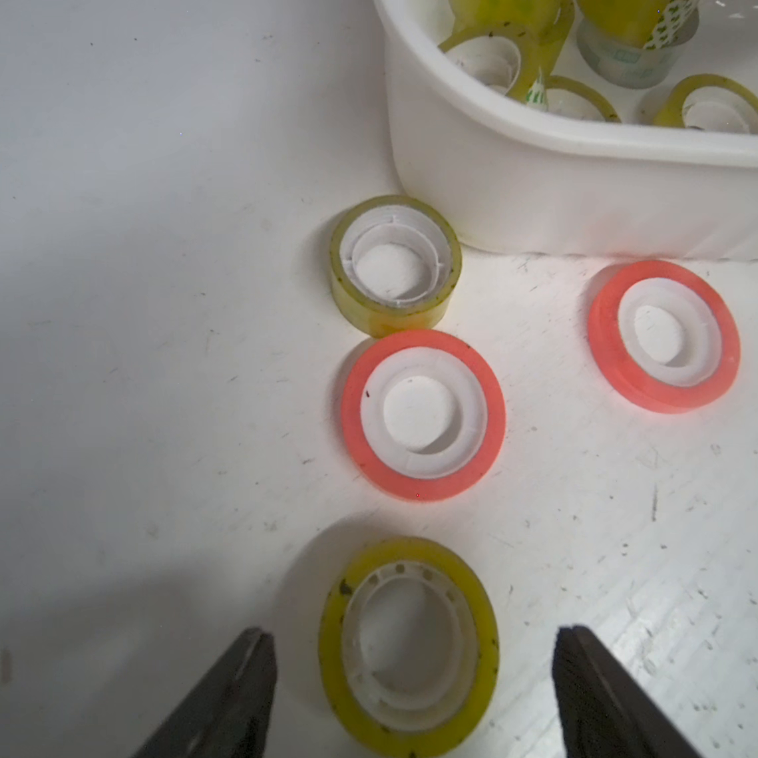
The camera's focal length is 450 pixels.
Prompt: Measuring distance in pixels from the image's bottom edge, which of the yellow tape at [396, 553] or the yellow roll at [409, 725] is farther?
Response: The yellow tape

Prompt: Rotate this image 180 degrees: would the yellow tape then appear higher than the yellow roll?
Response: No

